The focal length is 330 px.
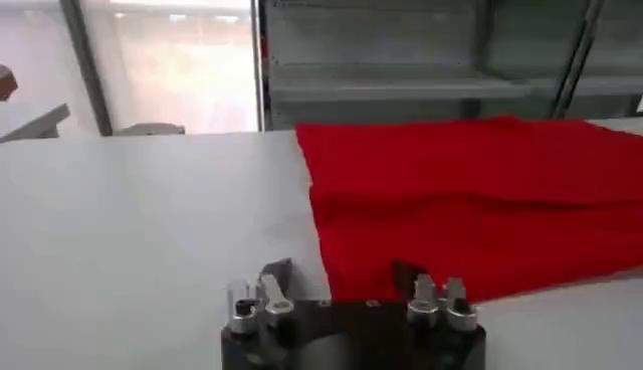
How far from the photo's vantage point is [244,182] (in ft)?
1.106

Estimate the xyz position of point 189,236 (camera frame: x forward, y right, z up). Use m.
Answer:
(0.256, -0.103, -0.037)

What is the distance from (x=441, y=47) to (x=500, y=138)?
1.071 meters

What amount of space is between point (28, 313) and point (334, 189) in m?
0.229

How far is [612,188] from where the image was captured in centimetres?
34.7

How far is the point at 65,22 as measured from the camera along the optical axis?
128.2 cm

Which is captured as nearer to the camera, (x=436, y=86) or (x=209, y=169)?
(x=209, y=169)

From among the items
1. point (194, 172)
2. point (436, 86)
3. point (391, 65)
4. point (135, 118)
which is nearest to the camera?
point (194, 172)

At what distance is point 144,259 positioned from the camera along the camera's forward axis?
0.759 ft

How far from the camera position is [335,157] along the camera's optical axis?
1.277 ft

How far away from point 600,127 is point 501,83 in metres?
0.715

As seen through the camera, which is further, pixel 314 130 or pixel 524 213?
pixel 314 130

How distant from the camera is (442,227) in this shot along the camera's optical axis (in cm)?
27.1

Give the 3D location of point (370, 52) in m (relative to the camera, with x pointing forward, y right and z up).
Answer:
(1.335, 0.192, 0.550)

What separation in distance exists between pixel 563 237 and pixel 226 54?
143.6 centimetres

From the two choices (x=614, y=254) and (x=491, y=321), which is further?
(x=614, y=254)

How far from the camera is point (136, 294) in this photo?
0.204 metres

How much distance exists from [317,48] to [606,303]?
1.261 m

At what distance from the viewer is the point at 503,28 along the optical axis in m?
1.358

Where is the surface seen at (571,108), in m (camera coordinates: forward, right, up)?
(1.616, 1.222, 0.399)

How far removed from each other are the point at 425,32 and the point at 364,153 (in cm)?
116.6

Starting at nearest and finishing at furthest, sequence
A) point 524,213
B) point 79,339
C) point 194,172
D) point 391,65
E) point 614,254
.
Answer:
point 79,339
point 614,254
point 524,213
point 194,172
point 391,65

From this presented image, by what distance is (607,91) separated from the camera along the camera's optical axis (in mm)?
1235
